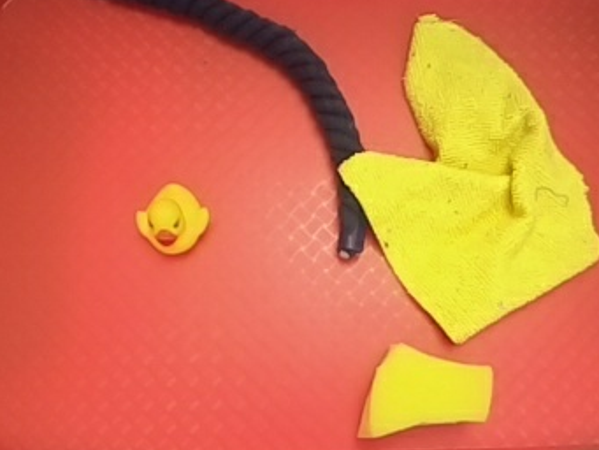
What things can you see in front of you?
A rubber duck, a thick dark rope, a yellow cloth and a small yellow sponge-like piece
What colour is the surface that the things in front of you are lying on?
Red
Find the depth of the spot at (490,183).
11.5 inches
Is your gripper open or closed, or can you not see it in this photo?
The gripper isn't visible
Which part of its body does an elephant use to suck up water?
Its trunk
